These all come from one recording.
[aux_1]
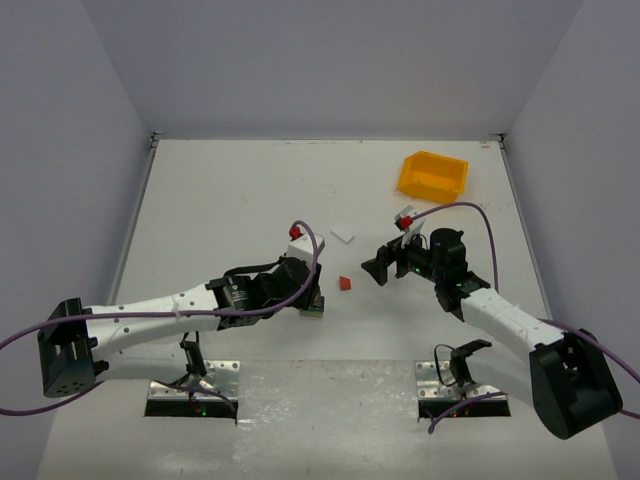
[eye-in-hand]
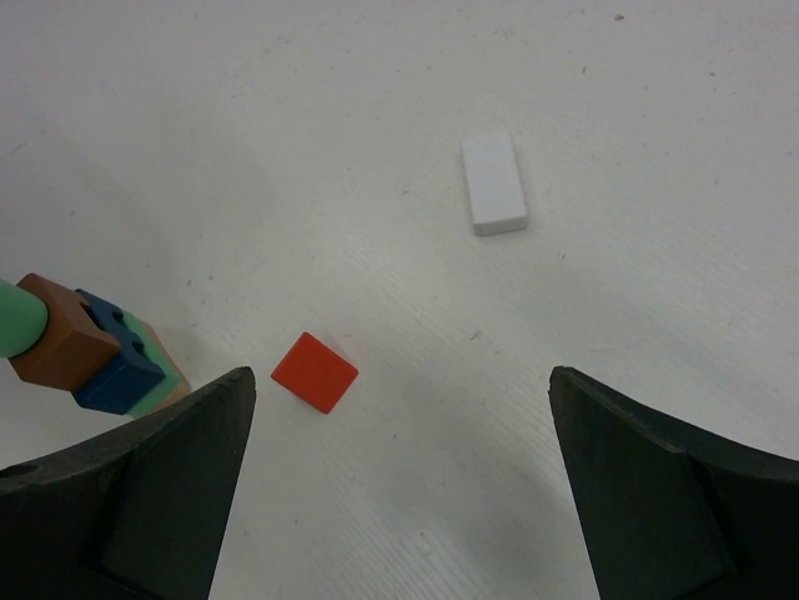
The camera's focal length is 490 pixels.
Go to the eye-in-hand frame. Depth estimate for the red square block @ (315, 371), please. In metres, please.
0.259

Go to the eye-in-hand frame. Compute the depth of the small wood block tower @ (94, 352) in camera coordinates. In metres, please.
0.224

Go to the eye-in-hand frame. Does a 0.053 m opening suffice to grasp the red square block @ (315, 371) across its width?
yes

